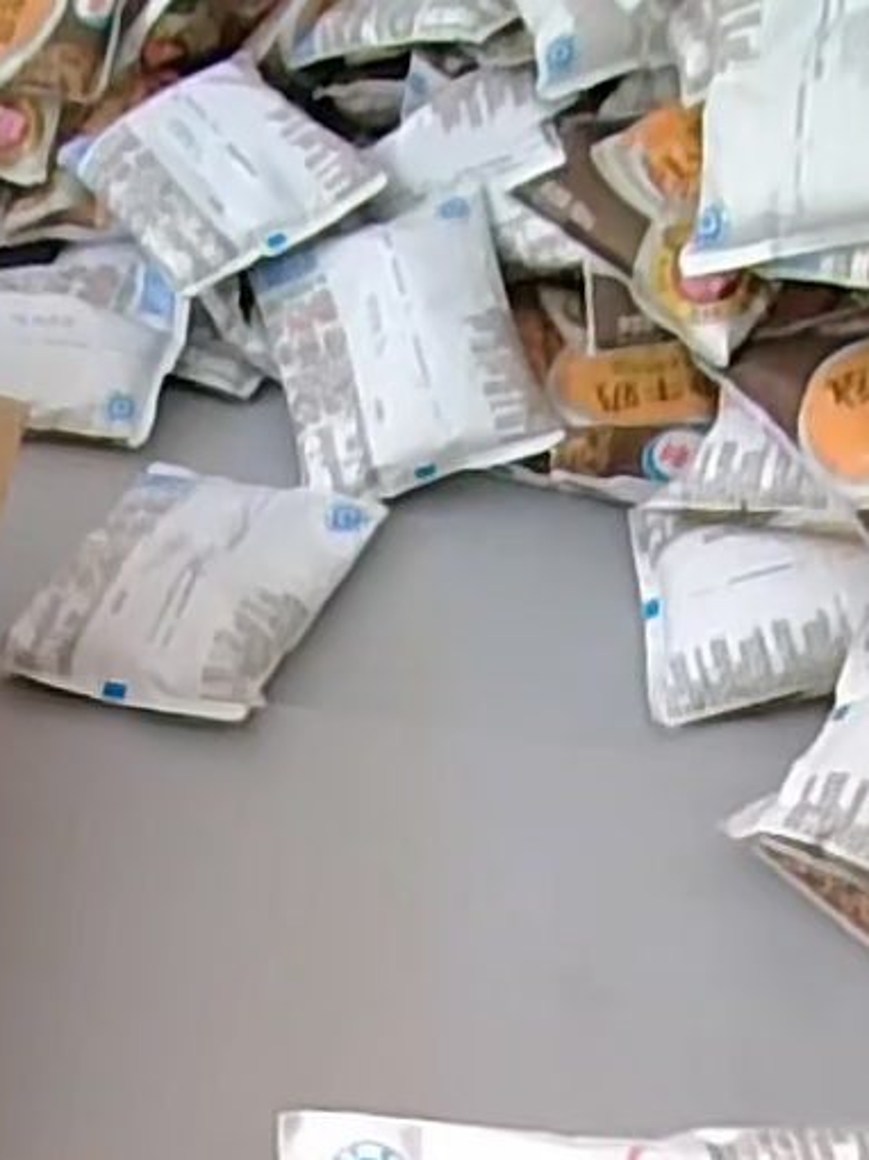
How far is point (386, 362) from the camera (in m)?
0.594
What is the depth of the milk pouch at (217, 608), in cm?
53.8
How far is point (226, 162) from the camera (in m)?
0.644
